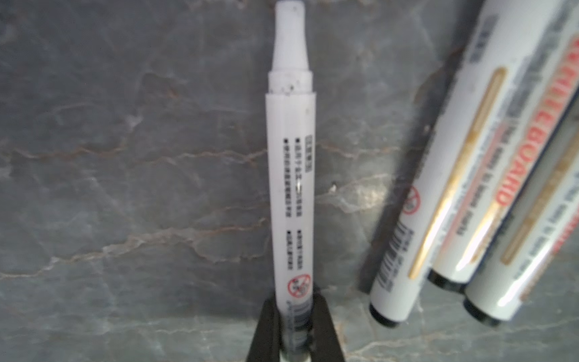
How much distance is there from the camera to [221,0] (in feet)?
0.20

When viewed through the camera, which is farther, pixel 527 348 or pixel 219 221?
pixel 527 348

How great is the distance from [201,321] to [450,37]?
13.3 cm

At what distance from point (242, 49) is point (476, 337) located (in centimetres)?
14.6

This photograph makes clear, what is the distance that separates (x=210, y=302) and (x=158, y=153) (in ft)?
0.20

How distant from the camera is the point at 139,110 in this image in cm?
7.1

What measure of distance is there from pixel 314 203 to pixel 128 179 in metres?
0.07

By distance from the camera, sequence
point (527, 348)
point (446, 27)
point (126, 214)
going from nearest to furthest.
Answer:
1. point (446, 27)
2. point (126, 214)
3. point (527, 348)

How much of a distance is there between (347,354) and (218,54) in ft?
0.42

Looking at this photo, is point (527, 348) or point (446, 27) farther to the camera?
point (527, 348)

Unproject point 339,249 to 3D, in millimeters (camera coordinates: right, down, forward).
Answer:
(19, 25, 87)

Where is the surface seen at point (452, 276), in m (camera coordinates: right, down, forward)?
(0.054, 0.029, 0.074)

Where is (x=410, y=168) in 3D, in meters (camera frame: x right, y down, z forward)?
(0.040, -0.004, 0.076)

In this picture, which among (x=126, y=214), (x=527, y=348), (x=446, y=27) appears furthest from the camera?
(x=527, y=348)

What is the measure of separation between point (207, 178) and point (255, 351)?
0.177ft

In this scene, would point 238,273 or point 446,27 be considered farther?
point 238,273

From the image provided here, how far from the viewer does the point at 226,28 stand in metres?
0.06

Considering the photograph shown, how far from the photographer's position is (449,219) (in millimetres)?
68

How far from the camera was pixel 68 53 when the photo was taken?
66 mm

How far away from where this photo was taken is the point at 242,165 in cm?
7.6

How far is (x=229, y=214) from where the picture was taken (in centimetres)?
8.2

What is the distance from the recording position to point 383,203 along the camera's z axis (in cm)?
8.0

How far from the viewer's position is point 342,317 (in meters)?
0.10
